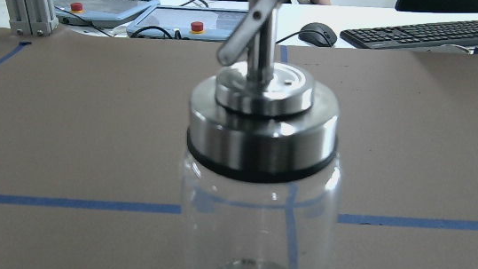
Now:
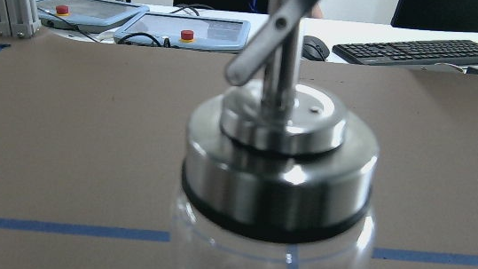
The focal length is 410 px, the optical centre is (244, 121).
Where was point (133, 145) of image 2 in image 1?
[149, 130]
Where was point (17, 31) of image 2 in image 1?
[36, 29]
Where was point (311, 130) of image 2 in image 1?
[285, 97]
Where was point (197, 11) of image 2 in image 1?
[206, 2]
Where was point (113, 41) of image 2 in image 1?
[126, 35]
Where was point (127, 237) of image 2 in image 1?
[146, 210]
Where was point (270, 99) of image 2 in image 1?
[253, 75]
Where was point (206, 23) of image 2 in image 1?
[215, 14]
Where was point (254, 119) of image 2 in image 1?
[241, 91]
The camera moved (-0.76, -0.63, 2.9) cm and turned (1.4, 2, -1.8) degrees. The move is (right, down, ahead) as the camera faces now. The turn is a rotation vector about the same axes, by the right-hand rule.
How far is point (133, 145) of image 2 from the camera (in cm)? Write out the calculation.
Same point in image 1: (149, 130)
Lens distortion: small
Without the rotation = (149, 130) rotated by (-1.4, -2, 1.8) degrees = (133, 137)
Shift in y = 137 − 145 = -8 px, too small to triangulate
Depth ≈ 39.7 cm
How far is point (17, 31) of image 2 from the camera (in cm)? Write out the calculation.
Same point in image 1: (36, 29)
Lens distortion: small
Without the rotation = (36, 29) rotated by (-1.4, -2, 1.8) degrees = (22, 31)
Shift in x = 22 − 17 = 5 px, too small to triangulate
Depth ≈ 60.8 cm
